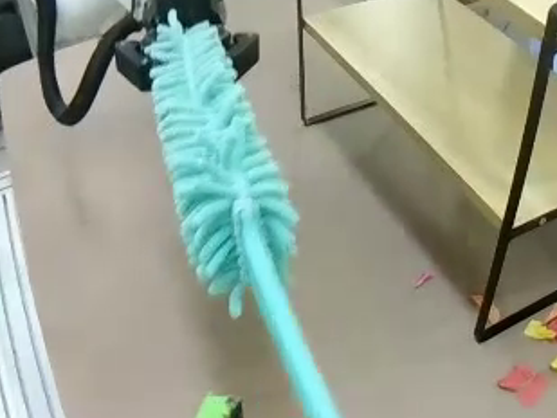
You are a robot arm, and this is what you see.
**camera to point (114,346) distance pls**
645 millimetres from the camera.

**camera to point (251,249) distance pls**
337 millimetres from the camera.

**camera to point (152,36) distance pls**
547 millimetres from the camera.

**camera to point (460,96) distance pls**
629 millimetres from the camera.

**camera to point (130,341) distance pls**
647 millimetres from the camera.

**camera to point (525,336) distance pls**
609 millimetres from the camera.

